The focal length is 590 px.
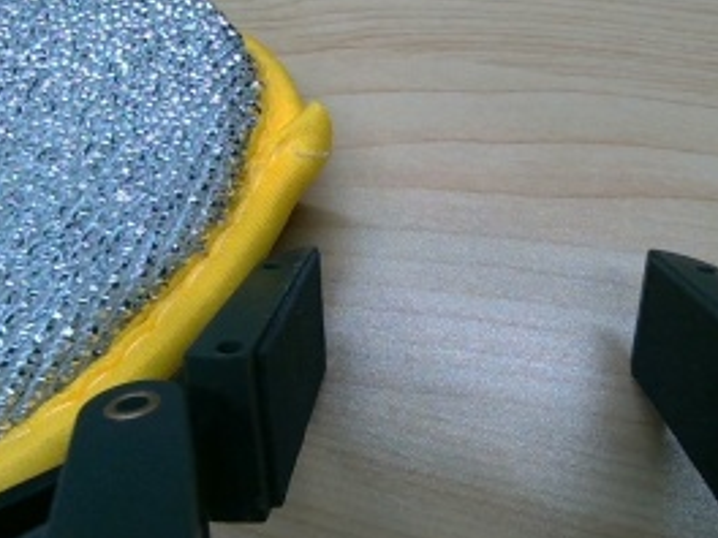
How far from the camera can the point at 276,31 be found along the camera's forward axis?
157 mm

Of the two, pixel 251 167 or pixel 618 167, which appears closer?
pixel 251 167

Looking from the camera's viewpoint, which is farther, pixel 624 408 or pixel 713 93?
pixel 713 93

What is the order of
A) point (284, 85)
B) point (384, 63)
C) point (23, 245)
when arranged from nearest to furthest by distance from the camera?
1. point (23, 245)
2. point (284, 85)
3. point (384, 63)

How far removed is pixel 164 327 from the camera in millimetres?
88

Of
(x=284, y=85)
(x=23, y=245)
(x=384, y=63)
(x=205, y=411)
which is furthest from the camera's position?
(x=384, y=63)

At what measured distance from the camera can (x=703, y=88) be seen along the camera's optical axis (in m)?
0.134

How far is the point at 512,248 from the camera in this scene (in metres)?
0.119

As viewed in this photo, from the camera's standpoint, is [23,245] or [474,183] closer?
[23,245]

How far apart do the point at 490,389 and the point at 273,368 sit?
0.169 feet

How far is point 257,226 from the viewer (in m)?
0.099

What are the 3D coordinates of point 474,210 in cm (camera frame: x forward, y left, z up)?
(12.4, -2.5, 1.2)

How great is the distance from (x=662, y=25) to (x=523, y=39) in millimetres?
37

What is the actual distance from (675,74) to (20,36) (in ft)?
0.467

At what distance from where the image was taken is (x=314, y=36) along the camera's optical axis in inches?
6.09

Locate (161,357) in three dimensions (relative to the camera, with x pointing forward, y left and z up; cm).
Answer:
(8.3, 2.6, -1.2)

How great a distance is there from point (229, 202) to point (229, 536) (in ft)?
0.179

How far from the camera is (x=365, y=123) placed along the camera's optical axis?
0.138 meters

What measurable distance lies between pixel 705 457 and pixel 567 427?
31 millimetres

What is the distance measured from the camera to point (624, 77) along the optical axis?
5.44 inches

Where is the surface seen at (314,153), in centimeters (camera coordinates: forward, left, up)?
(10.6, 0.8, 2.0)

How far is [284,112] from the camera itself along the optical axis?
11.2cm

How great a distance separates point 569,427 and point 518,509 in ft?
0.056
